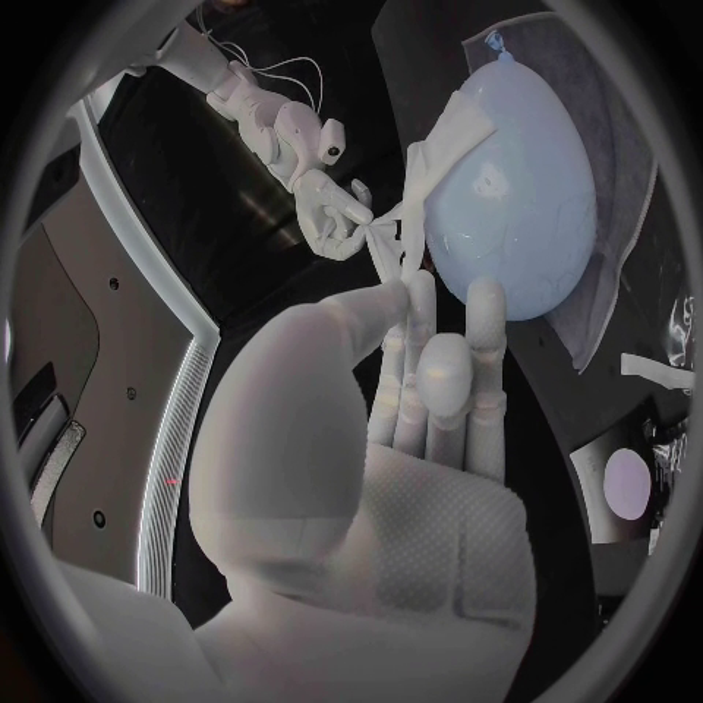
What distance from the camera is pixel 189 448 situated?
40.72 inches

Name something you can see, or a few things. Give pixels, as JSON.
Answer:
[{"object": "balloon", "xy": [522, 205]}, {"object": "mask", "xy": [418, 192]}]
